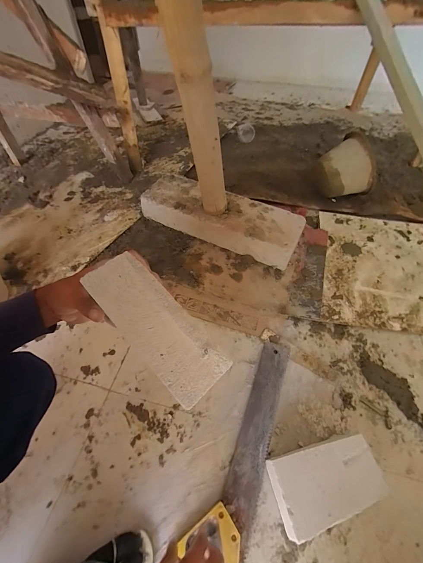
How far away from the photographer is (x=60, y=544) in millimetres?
458

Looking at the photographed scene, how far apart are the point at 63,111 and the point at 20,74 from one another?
351 mm

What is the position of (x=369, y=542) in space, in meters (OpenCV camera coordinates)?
(0.292, 0.485, 0.462)

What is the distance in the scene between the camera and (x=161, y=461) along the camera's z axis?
533 mm

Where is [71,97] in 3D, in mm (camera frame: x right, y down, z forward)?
(-465, -612, 827)

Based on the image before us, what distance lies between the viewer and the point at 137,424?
0.576 metres

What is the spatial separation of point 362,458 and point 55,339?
2.557ft

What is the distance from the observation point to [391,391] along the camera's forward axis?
2.034ft

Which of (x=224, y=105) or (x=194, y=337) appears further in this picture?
(x=224, y=105)

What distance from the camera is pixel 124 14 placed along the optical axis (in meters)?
0.791

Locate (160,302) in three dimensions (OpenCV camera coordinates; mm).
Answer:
(-64, 27, 316)

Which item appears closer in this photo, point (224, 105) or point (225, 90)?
point (224, 105)

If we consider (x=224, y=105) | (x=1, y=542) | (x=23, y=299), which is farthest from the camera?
(x=224, y=105)

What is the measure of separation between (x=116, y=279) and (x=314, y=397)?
0.561 meters

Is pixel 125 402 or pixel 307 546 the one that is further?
pixel 125 402

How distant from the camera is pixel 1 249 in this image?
86.6 centimetres

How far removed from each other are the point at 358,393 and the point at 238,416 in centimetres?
30.5

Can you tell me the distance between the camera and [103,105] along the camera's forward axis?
0.936m

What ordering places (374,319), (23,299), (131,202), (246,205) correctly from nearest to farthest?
(23,299) → (374,319) → (246,205) → (131,202)

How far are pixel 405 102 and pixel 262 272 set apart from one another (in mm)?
728

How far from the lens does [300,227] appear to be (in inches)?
32.80

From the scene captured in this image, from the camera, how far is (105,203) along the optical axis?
1046 millimetres

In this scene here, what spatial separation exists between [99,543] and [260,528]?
29.9cm
